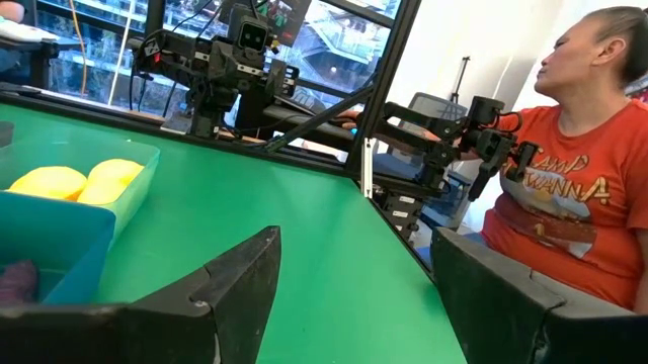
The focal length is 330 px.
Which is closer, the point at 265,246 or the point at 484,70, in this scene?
the point at 265,246

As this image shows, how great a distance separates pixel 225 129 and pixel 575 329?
0.795 metres

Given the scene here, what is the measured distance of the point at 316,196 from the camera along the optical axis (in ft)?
2.073

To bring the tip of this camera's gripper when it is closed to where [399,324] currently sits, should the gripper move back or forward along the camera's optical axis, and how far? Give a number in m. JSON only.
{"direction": "forward", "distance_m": 0.253}

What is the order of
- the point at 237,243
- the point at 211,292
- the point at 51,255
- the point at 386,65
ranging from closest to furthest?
the point at 211,292
the point at 51,255
the point at 237,243
the point at 386,65

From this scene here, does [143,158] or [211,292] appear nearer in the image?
[211,292]

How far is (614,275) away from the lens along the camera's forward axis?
629mm

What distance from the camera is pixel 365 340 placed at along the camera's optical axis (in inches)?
12.81

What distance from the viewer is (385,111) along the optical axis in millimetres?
837

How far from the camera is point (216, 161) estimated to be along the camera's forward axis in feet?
2.099

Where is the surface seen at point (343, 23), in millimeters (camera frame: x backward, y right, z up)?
(-2907, 149, 1443)

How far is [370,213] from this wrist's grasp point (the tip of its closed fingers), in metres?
0.528

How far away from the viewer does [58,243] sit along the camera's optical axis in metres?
0.281

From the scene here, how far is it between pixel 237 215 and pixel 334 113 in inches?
15.27

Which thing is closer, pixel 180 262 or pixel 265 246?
pixel 265 246

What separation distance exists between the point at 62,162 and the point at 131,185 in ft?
0.541

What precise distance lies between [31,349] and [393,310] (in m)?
0.386

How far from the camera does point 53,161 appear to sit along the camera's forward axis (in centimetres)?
40.9

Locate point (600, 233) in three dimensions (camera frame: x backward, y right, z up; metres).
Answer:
(-0.634, 0.536, -0.093)

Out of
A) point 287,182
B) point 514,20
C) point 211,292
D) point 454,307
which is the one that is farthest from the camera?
point 514,20

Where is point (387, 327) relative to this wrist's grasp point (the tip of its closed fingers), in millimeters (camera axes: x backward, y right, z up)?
(-244, 55, -134)

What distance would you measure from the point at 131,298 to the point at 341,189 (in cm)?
48.2

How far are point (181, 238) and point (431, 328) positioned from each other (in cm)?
31.0

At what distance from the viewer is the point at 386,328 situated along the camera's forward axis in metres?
0.351

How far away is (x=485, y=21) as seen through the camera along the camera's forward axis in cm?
313.2

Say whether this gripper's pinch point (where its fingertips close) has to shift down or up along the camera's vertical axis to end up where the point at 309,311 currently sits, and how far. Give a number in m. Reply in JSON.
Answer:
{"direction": "down", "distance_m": 0.112}

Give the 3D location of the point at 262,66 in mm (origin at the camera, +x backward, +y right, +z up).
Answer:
(-588, -116, 215)
